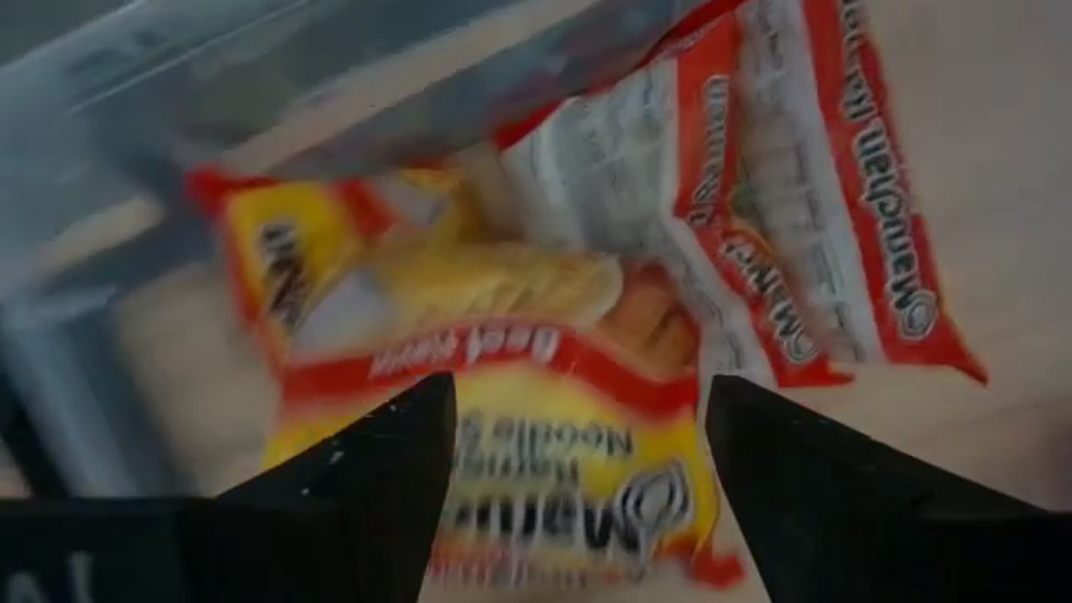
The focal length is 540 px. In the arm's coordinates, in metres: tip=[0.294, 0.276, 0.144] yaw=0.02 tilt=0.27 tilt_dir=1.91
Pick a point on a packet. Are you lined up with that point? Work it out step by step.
Packet: at (840, 210)
Where the gripper would land: (589, 318)
Error right in the image ~ 0.075 m
Error up in the image ~ 0.044 m
Image right, in the arm's axes = (cos(yaw), sin(yaw)) = (cos(0.02), sin(0.02)) = (1.000, 0.020)
Image up, in the arm's axes = (-sin(yaw), cos(yaw)) = (-0.020, 1.000)
Move = error right * image right + error up * image up = 0.075 * (1.000, 0.020) + 0.044 * (-0.020, 1.000) = (0.074, 0.045) m
Goal = tip + move = (0.294, 0.276) + (0.074, 0.045) = (0.368, 0.321) m
Length of the move = sqrt(0.074**2 + 0.045**2) = 0.087 m
Lined up (within 0.02 m)? 0.087 >= 0.02, so no
